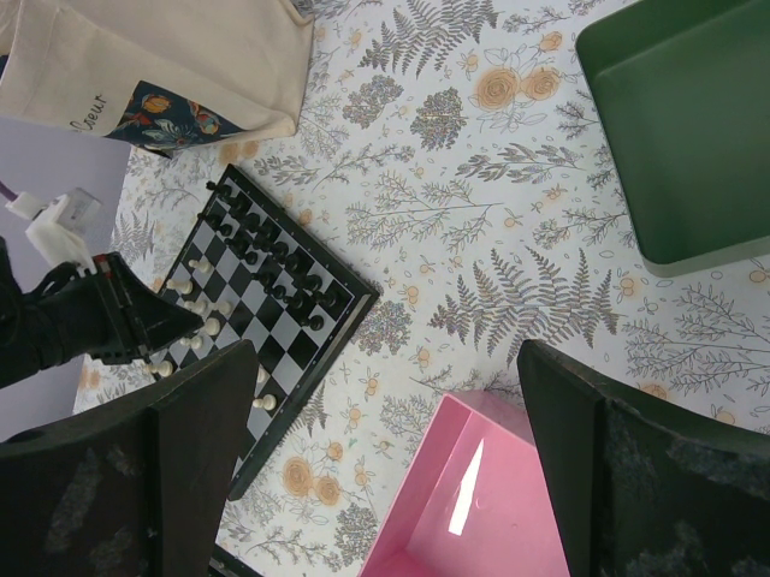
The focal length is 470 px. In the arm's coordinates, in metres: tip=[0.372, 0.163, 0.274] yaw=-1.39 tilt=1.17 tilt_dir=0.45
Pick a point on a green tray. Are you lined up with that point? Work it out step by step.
Green tray: pixel (677, 69)
Spot straight below the gripper: (563, 380)
Offset right in the picture ≈ 0.105 m
Offset up in the picture ≈ 0.226 m
Picture right, in the arm's axes = (cos(yaw), sin(yaw)) = (cos(-1.39), sin(-1.39)) = (0.180, -0.984)
Picture up, in the arm's axes = (-sin(yaw), cos(yaw)) = (0.984, 0.180)
Move = offset right × picture right + offset up × picture up = 0.105 × (0.180, -0.984) + 0.226 × (0.984, 0.180) = (0.241, -0.063) m
New position = tip + move = (0.372, 0.163) + (0.241, -0.063) = (0.613, 0.100) m
Length of the move = √(0.241² + (-0.063)²) = 0.249 m
Lined up (within 0.02 m)? 0.249 ≥ 0.02, so no
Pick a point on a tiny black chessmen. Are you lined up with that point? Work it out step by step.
Tiny black chessmen: pixel (249, 271)
Spot straight below the gripper: (563, 380)
Offset right in the picture ≈ -0.326 m
Offset up in the picture ≈ 0.131 m
Picture right, in the arm's axes = (cos(yaw), sin(yaw)) = (cos(-1.39), sin(-1.39)) = (0.180, -0.984)
Picture up, in the arm's axes = (-sin(yaw), cos(yaw)) = (0.984, 0.180)
Move = offset right × picture right + offset up × picture up = -0.326 × (0.180, -0.984) + 0.131 × (0.984, 0.180) = (0.070, 0.344) m
New position = tip + move = (0.372, 0.163) + (0.070, 0.344) = (0.442, 0.507) m
Length of the move = √(0.070² + 0.344²) = 0.351 m
Lined up (within 0.02 m)? 0.351 ≥ 0.02, so no
